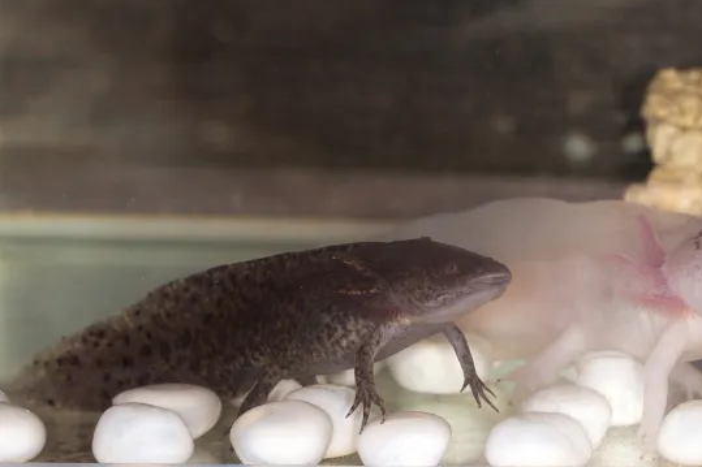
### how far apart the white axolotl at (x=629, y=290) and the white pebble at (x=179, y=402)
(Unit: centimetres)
approx. 14.3 cm

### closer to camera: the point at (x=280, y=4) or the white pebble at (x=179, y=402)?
the white pebble at (x=179, y=402)

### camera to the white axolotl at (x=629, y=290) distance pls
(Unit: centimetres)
approx. 44.9 cm

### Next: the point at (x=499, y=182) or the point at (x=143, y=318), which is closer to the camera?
the point at (x=143, y=318)

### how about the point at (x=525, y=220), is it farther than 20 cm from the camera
yes

